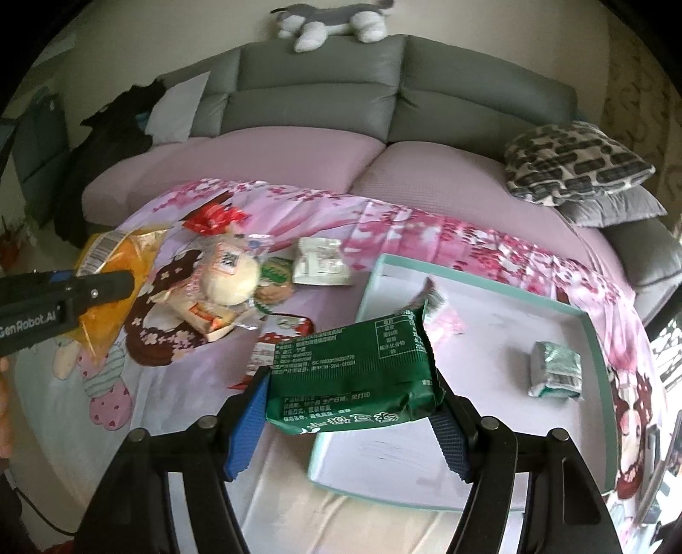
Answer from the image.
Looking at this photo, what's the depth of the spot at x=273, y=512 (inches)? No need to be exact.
5 in
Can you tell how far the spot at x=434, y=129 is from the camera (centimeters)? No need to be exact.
76 cm
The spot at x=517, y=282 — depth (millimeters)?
305 mm
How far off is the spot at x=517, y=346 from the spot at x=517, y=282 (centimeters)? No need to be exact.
11 cm
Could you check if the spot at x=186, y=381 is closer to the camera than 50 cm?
yes
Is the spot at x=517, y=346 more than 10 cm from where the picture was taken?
yes
